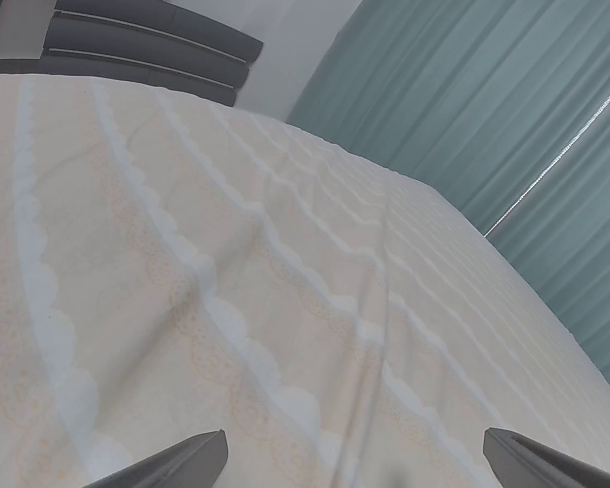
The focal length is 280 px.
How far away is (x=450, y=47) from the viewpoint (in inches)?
52.20

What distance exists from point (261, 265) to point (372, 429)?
121 millimetres

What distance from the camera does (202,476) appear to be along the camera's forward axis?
0.222ft

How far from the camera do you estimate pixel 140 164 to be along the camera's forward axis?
21.1cm

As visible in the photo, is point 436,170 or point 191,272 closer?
point 191,272

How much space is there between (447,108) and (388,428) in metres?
1.677

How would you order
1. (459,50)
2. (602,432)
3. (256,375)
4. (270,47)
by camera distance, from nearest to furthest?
(256,375)
(602,432)
(459,50)
(270,47)

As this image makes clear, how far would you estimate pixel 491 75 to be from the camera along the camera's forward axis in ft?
3.952

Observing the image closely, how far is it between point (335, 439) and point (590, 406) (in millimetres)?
629

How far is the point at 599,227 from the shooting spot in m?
0.898

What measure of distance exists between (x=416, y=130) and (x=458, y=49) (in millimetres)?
542

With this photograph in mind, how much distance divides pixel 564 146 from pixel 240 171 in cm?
153.9

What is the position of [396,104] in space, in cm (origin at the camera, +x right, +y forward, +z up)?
(51.1, 156.3, 84.6)

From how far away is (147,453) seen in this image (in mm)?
76

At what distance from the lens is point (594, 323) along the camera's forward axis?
35.22 inches

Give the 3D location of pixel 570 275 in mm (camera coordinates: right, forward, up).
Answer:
(1282, 989, -94)

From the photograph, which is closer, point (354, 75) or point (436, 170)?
point (436, 170)

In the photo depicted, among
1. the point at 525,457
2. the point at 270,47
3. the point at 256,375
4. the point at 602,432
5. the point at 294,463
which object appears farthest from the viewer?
the point at 270,47

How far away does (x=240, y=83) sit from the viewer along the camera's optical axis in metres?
1.778

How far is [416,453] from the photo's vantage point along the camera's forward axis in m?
0.119

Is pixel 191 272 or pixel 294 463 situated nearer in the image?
pixel 294 463

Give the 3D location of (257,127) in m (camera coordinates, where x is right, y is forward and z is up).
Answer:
(-0.075, 0.428, 0.178)

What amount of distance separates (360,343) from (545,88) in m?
1.683
